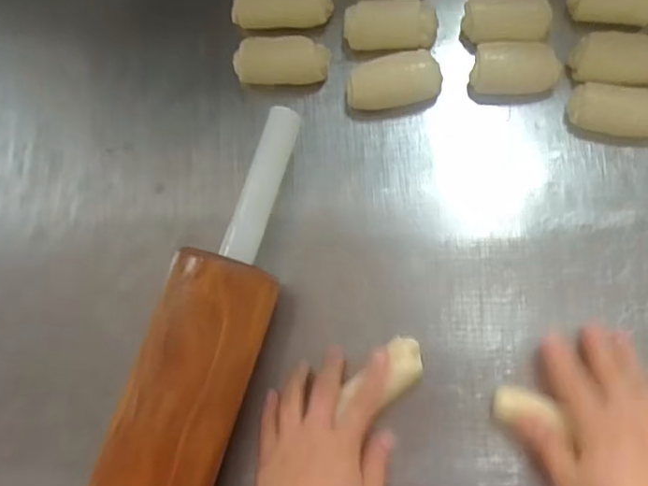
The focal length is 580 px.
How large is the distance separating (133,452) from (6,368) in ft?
0.551

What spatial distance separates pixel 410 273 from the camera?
448 mm

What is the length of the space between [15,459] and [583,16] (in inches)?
22.05

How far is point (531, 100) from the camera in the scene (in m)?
0.462

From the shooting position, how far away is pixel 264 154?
43.3cm

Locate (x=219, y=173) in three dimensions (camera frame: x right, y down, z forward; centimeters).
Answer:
(-8.5, -5.6, 48.2)

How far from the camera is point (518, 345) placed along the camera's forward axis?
1.385 feet

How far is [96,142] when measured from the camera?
0.501 meters

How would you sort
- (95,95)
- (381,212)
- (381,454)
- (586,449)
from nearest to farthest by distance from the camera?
(586,449) < (381,454) < (381,212) < (95,95)

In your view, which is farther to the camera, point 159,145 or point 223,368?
point 159,145

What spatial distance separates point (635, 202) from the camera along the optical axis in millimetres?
433

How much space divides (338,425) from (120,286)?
0.207 metres

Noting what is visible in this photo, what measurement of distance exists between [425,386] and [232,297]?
162 mm

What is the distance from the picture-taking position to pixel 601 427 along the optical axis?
0.360 m

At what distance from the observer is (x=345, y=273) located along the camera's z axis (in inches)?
17.88

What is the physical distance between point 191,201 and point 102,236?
0.252 ft

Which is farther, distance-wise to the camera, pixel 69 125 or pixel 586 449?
pixel 69 125

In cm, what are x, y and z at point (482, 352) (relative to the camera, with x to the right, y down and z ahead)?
(12.1, 8.4, 42.6)

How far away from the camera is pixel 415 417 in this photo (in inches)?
16.84

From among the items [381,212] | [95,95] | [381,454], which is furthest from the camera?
[95,95]

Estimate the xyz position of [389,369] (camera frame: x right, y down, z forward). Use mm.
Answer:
(48, 92, 410)

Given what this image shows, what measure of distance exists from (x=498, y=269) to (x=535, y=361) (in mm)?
74

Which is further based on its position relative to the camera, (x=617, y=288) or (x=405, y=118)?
(x=405, y=118)
